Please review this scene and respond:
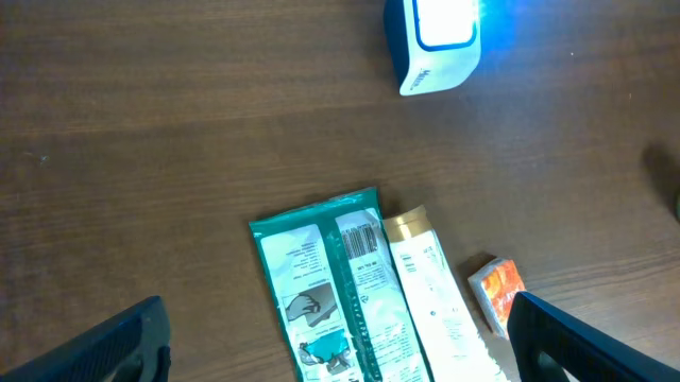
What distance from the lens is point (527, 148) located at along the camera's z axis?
0.452 metres

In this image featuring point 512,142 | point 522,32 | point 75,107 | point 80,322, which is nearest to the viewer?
point 80,322

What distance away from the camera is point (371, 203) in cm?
38.5

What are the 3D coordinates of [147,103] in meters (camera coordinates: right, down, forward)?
(-0.205, -0.093, 0.361)

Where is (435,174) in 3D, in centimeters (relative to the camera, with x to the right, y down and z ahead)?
(11.3, -2.1, 41.8)

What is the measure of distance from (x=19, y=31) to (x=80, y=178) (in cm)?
16.4

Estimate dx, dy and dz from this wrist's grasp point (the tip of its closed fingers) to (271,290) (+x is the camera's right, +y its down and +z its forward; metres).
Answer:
(-0.070, 0.066, 0.252)

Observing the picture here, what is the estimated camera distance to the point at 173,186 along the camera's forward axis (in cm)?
35.4

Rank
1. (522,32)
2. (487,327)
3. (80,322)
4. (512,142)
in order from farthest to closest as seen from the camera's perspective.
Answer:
(522,32) > (512,142) > (487,327) > (80,322)

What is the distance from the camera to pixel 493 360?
0.357m

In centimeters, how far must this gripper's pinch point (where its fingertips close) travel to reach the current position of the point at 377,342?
29.2

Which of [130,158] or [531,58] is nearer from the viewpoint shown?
[130,158]

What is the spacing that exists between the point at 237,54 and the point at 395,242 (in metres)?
0.274

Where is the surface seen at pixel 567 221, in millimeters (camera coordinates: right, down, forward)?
(296, 39, 448)

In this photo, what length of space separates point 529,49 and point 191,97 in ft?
1.475

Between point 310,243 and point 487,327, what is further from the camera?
point 487,327

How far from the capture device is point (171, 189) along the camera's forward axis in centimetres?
35.3

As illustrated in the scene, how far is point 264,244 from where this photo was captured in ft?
1.160

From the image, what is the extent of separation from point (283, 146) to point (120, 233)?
7.24 inches

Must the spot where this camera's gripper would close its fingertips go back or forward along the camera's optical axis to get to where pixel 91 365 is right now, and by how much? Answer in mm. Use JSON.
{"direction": "back", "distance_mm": 29}

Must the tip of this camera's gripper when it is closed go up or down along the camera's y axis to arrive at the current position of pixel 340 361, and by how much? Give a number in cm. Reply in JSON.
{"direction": "down", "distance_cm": 13.6}

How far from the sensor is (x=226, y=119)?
376 millimetres

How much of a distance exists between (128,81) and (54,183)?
0.407ft

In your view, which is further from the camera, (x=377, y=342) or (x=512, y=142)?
(x=512, y=142)

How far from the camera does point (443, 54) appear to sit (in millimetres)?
373

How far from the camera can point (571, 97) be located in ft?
1.581

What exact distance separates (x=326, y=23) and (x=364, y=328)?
13.95 inches
